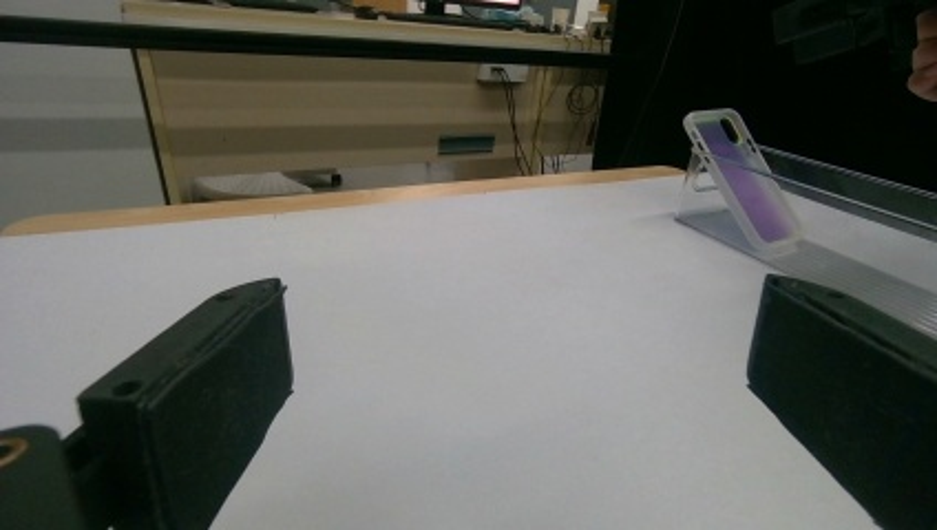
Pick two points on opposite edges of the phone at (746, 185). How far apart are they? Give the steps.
Physical size ~ 15.6 cm
Edges: (705, 110), (783, 251)
Size in pixels = sqrt((783 - 705)**2 + (251 - 110)**2) = 161 px
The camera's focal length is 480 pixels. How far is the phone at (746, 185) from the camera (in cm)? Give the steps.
Depth = focal length * physical size / size in pixels = 480 * 15.6 / 161 = 46.5 cm
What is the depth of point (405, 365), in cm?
25.4
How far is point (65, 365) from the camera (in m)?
0.230
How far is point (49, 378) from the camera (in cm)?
22.2
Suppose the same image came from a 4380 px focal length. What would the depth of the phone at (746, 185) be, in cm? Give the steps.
Depth = focal length * physical size / size in pixels = 4380 * 15.6 / 161 = 424.4 cm
